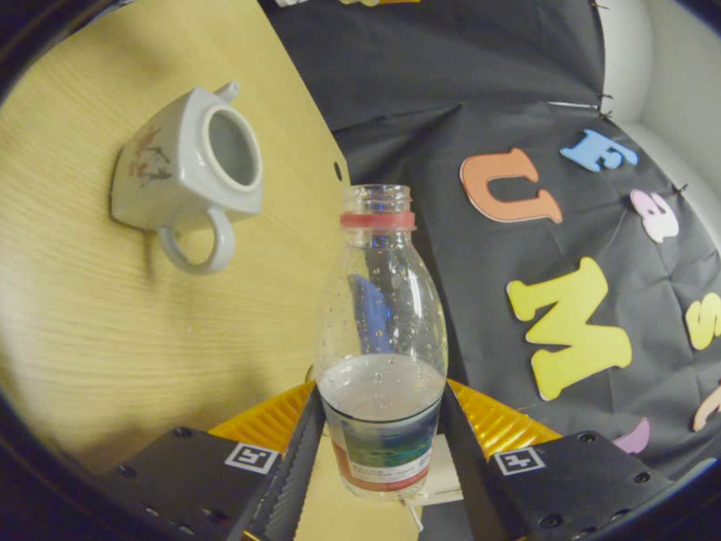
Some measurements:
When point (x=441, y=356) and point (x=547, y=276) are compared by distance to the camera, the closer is point (x=441, y=356).
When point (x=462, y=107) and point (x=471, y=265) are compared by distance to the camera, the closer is point (x=471, y=265).
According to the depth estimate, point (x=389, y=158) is 38 in from the camera.
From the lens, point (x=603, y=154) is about 33 in away.
